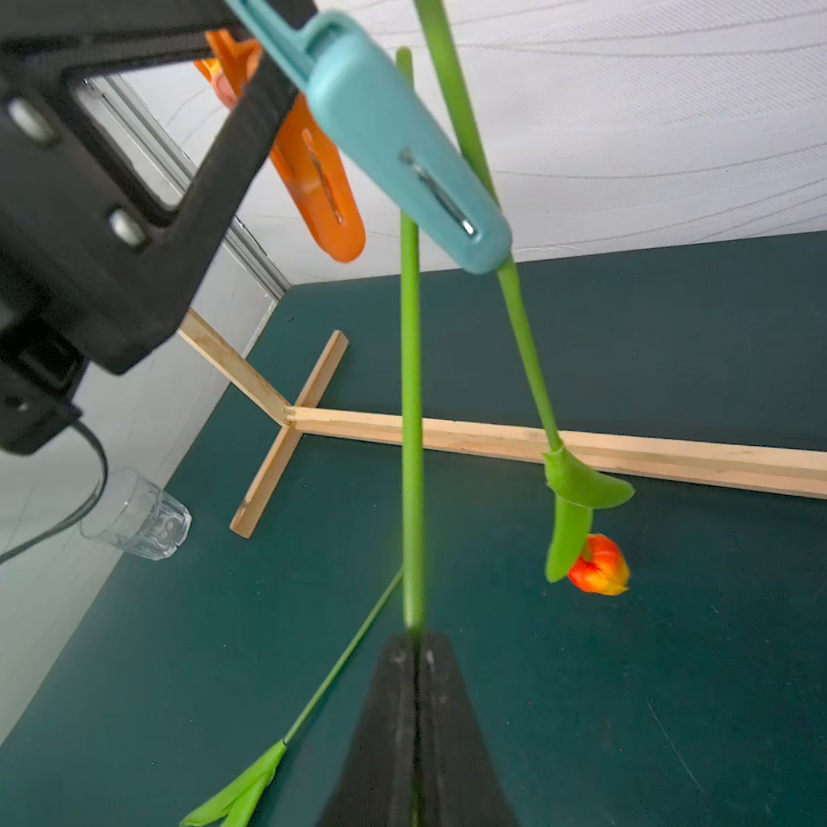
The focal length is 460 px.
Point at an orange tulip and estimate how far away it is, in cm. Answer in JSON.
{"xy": [600, 573], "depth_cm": 31.7}
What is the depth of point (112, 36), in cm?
9.2
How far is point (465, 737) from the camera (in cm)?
6.6
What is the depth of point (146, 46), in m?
0.10
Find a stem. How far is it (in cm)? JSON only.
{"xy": [371, 618], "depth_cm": 40.3}
